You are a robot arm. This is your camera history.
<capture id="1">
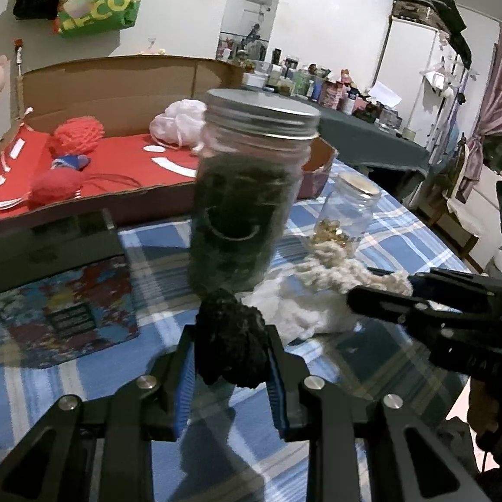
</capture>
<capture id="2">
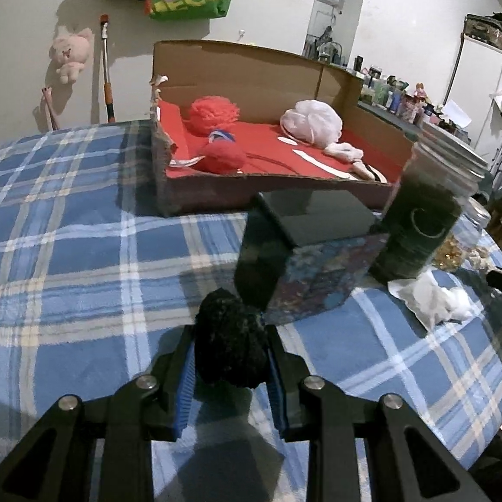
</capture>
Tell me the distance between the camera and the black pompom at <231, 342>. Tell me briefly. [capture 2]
Depth: 0.097m.

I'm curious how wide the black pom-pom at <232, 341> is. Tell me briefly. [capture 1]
Somewhere near 0.030m.

